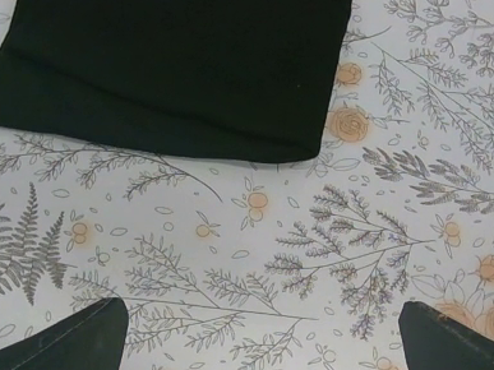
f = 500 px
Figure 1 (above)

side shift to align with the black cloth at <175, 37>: left 6.2 centimetres
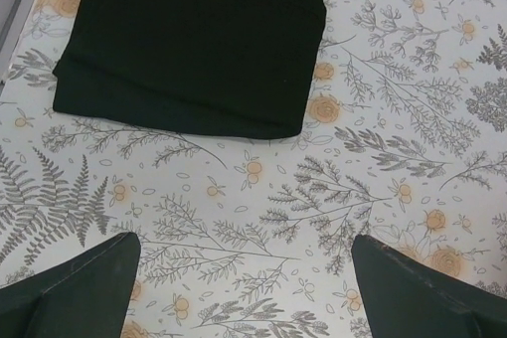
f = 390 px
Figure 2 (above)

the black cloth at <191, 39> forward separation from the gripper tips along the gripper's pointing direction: 24.8 centimetres
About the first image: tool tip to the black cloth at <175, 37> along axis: 24.3 centimetres
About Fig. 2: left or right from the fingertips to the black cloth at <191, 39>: left
